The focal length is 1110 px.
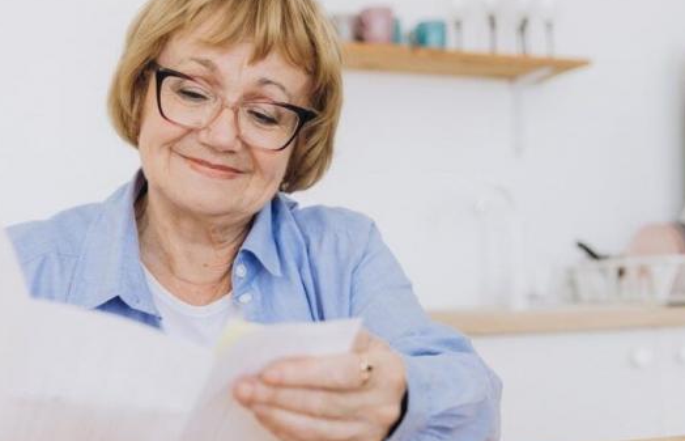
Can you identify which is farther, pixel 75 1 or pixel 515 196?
pixel 515 196

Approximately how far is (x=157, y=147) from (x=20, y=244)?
0.20m

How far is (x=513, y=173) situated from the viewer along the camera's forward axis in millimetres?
3100

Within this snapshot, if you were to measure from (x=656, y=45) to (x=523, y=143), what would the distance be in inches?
22.9

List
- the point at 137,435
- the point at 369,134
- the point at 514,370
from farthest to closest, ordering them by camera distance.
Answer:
the point at 369,134, the point at 514,370, the point at 137,435

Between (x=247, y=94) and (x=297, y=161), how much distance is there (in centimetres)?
25

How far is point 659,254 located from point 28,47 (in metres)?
1.69

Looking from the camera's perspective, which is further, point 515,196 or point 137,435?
point 515,196

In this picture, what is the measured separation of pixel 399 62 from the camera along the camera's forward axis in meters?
2.84

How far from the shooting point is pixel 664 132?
3341 millimetres

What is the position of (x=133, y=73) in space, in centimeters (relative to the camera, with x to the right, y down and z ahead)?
(-26, -19, 140)

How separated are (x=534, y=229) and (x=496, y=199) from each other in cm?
16

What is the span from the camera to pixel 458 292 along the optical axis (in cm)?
300

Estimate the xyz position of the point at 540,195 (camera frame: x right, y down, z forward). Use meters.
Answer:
(0.56, -0.07, 3.13)

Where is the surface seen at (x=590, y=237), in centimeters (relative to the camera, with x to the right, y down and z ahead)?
(71, 5, 319)

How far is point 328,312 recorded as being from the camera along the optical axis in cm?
139

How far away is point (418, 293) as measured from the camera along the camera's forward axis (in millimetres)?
2947

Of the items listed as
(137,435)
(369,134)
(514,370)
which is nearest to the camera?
(137,435)

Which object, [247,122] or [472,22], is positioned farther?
[472,22]

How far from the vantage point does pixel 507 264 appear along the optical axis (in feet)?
9.93

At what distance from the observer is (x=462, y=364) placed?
1.09 meters

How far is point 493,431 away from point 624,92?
238 centimetres

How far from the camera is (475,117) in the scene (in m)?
3.06
